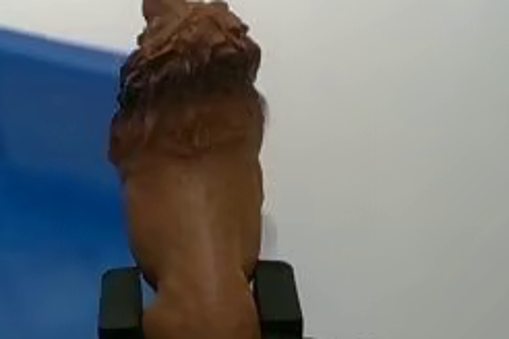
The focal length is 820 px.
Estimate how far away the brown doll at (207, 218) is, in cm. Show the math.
Real span ≈ 2.7 cm
Edges: (127, 217), (262, 220)
Span in the image = √((262 - 127)² + (220 - 217)²) = 135 px
Depth = focal length × real span / span in the image = 820 × 2.7 / 135 = 16.4 cm
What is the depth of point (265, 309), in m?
0.156
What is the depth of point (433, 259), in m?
0.338
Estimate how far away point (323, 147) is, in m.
0.395
